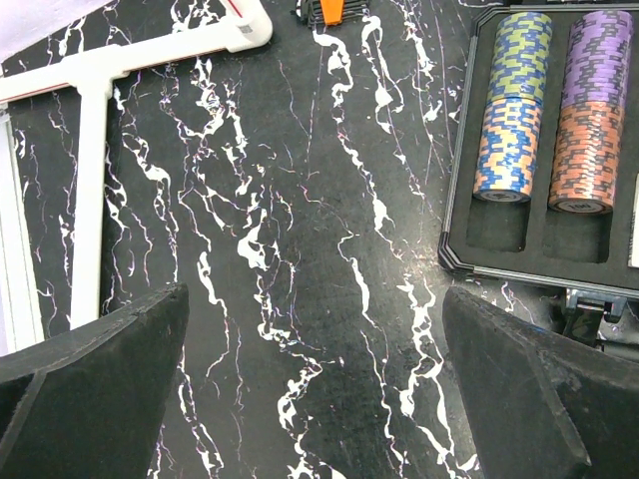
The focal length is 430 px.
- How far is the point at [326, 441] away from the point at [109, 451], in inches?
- ~12.0 inches
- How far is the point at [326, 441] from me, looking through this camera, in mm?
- ~367 millimetres
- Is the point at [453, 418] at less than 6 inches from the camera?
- Nope
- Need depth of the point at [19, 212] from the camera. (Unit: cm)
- ~50.9 centimetres
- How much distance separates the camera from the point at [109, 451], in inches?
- ~3.8 inches
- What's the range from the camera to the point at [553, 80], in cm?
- ~31.0 centimetres
